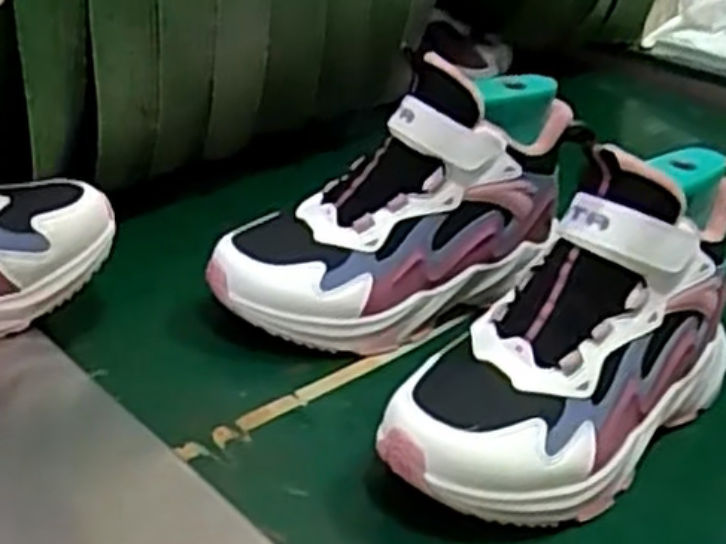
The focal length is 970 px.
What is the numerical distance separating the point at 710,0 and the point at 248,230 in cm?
73.0

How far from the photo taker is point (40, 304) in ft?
1.715

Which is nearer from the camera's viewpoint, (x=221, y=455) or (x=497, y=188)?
(x=221, y=455)

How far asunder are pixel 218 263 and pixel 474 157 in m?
0.167

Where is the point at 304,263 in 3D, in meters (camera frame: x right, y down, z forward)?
(-0.034, -0.005, 0.572)

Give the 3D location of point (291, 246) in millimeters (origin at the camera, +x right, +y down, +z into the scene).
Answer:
(-43, -15, 587)

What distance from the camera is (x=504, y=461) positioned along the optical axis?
453 mm

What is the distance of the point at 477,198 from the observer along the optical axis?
60.4 centimetres

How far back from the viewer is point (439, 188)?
0.591 metres

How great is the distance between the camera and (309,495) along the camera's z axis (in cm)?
47.8

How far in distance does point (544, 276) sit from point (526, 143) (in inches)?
5.76

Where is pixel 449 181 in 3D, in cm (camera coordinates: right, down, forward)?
(5.2, -5.5, 59.1)

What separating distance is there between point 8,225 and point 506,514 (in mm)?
290

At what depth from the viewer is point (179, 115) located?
681 mm

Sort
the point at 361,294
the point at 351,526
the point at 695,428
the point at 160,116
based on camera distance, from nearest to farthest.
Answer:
1. the point at 351,526
2. the point at 361,294
3. the point at 160,116
4. the point at 695,428

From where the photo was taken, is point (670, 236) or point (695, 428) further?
point (695, 428)

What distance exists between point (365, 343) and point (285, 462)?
0.361 feet

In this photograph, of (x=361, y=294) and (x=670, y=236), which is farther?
(x=361, y=294)

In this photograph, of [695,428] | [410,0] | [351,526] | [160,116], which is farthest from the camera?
[695,428]

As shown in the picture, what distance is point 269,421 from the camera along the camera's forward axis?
1.736 feet

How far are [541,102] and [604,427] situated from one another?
0.774 ft

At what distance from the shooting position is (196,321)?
0.596m

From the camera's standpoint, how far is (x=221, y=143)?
2.369 ft
